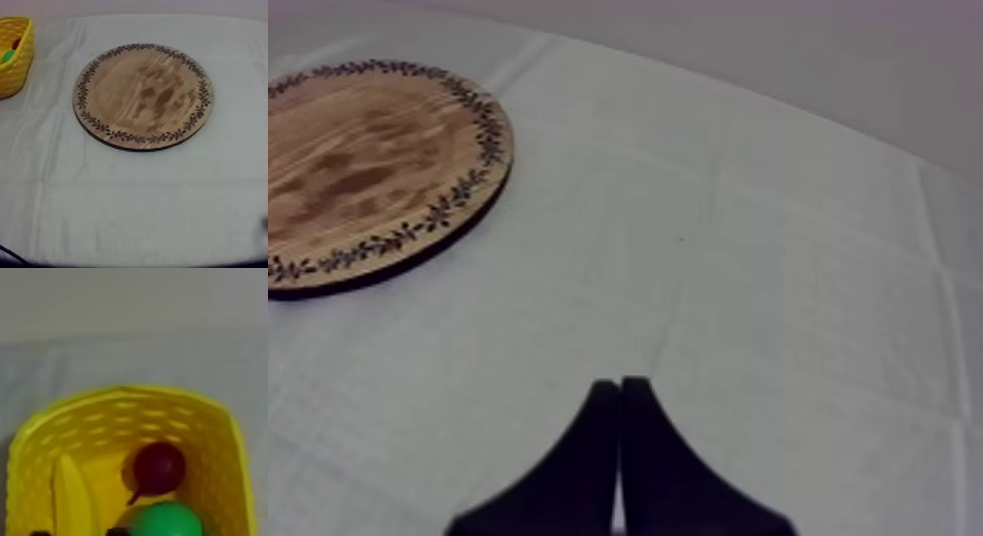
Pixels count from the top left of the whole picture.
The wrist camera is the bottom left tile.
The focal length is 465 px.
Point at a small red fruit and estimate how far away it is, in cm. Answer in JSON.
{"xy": [158, 466], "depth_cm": 41.5}
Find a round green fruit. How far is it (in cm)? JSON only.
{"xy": [169, 535], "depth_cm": 36.9}
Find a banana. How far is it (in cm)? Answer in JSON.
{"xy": [76, 525], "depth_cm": 42.5}
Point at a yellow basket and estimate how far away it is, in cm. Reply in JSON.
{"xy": [227, 483], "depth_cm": 37.2}
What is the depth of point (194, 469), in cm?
42.2
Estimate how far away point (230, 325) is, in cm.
51.9
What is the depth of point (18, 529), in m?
0.366
